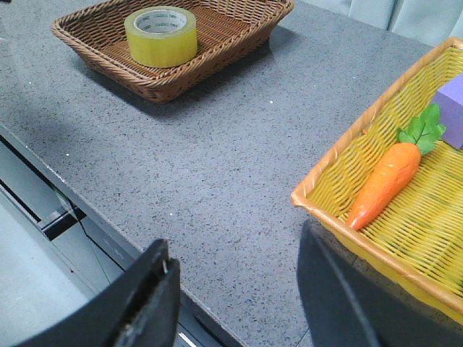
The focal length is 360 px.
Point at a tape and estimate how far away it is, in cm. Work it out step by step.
Location: (158, 46)
Endpoints: (127, 39), (196, 34)
Size in pixels = √((196 − 127)² + (39 − 34)²) = 69 px
Physical size ≈ 10.4 cm
Depth = focal length × physical size ÷ size in pixels = 360 × 10.4 ÷ 69 = 54.3 cm
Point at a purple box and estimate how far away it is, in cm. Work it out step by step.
Location: (449, 95)
Endpoints: (447, 82), (447, 142)
Size in pixels = 142 − 82 = 60 px
Physical size ≈ 7.5 cm
Depth = focal length × physical size ÷ size in pixels = 360 × 7.5 ÷ 60 = 45.0 cm
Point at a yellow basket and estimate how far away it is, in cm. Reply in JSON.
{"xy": [412, 243], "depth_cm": 36.2}
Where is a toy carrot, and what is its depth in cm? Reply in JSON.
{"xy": [396, 169], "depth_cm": 38.7}
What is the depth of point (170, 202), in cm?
40.0
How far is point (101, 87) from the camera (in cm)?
54.5
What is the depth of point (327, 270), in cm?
8.8
